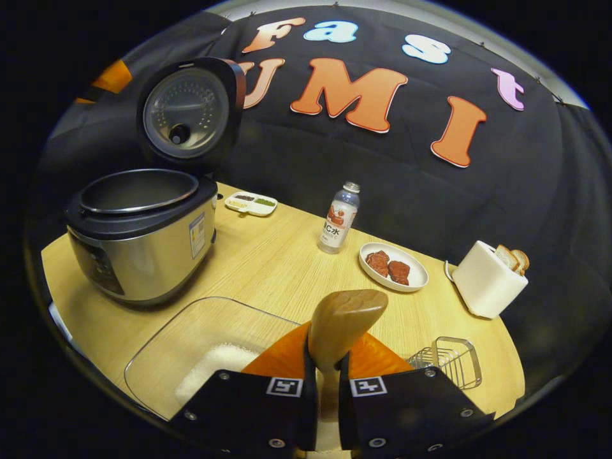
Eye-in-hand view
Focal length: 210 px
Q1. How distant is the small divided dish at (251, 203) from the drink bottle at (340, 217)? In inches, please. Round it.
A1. 13 in

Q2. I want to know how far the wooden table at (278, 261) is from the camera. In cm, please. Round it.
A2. 43 cm

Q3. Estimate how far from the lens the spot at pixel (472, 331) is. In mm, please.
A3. 291 mm

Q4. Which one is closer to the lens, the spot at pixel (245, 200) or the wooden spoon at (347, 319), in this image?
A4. The wooden spoon at (347, 319)

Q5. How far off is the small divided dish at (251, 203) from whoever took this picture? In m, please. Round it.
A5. 0.66 m

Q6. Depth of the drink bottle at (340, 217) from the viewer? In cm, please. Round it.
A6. 46 cm

